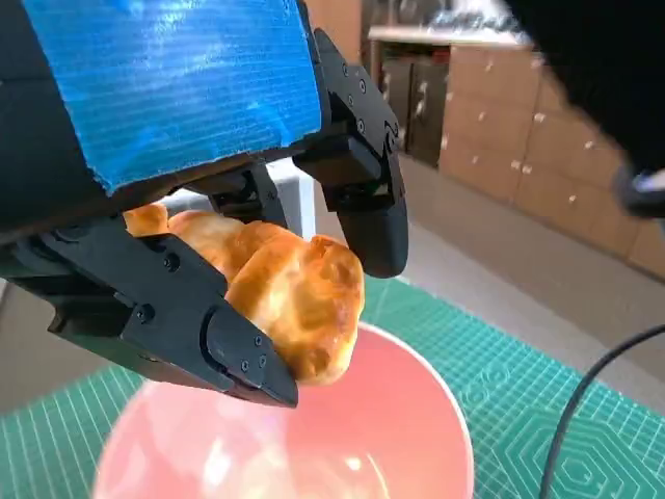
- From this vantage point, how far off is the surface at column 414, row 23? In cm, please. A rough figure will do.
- ~293 cm
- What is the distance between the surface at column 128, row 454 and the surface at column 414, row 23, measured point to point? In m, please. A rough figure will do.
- ~3.31 m
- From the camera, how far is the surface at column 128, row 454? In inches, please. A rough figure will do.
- ~9 in
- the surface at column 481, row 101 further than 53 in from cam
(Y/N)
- Y
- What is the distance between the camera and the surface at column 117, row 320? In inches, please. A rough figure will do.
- ~3 in
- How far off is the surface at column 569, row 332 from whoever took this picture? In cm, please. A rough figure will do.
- ~148 cm
